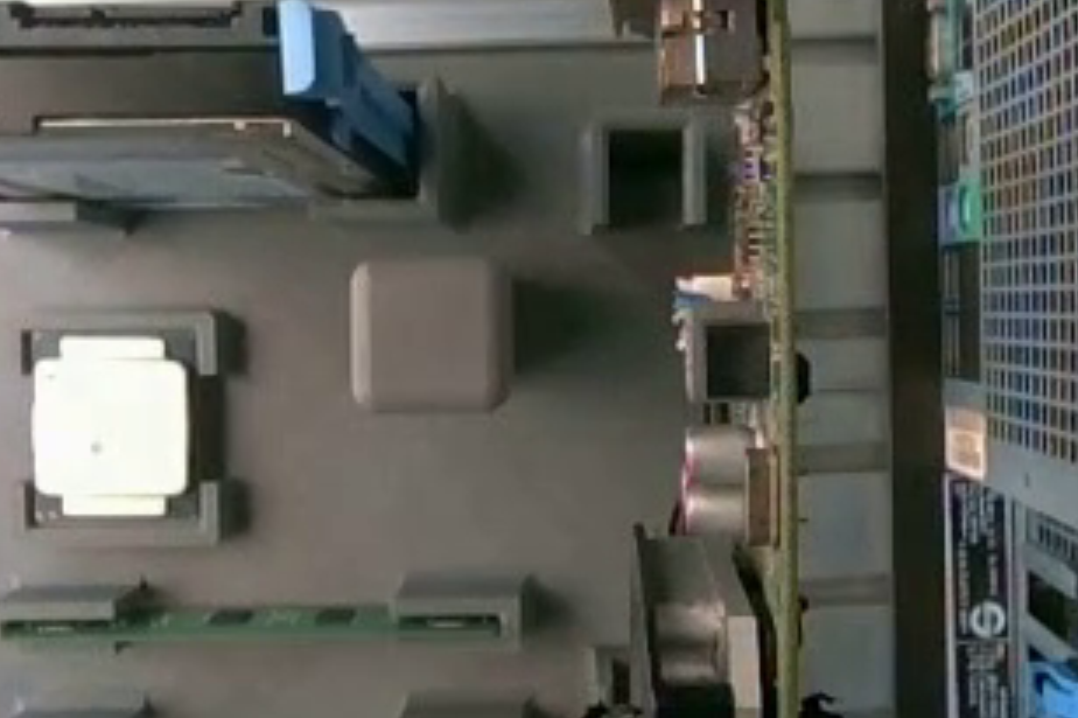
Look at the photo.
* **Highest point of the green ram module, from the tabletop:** 33 millimetres
